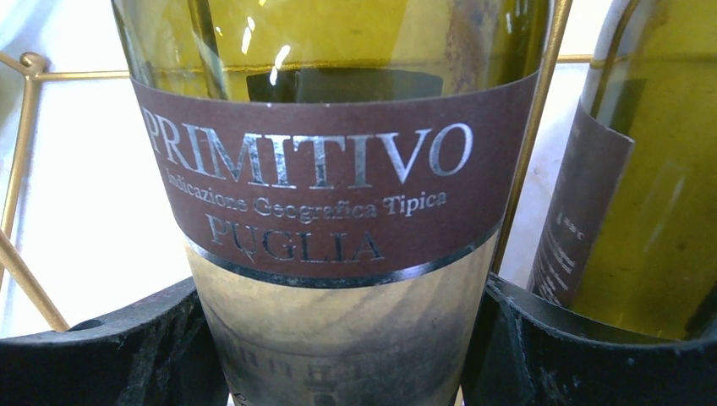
> In this image, is the bottle seen at (335, 110) less than 9.2 inches from the tips of the fingers?
Yes.
